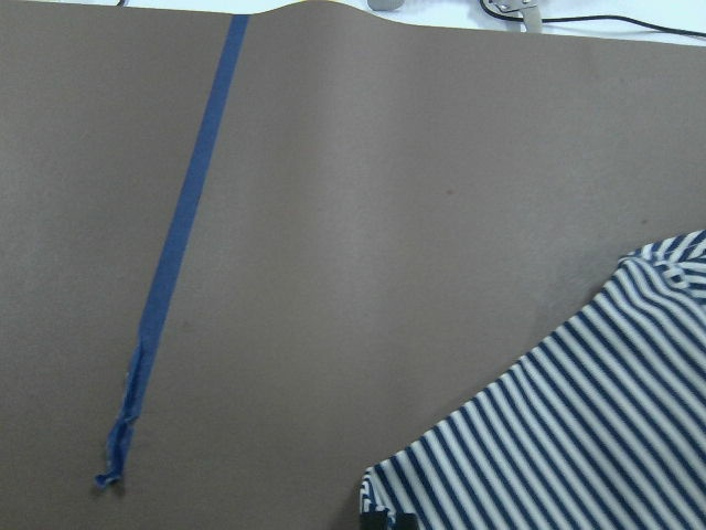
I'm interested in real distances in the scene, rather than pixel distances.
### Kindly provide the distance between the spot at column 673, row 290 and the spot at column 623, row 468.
about 0.073 meters

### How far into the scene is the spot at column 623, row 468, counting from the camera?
about 0.178 meters

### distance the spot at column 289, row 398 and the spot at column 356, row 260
about 0.066 meters

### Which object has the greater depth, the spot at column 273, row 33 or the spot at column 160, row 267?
the spot at column 273, row 33

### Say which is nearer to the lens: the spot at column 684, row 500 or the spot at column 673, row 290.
the spot at column 684, row 500

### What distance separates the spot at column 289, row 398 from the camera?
about 0.196 meters

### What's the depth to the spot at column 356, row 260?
about 0.225 meters

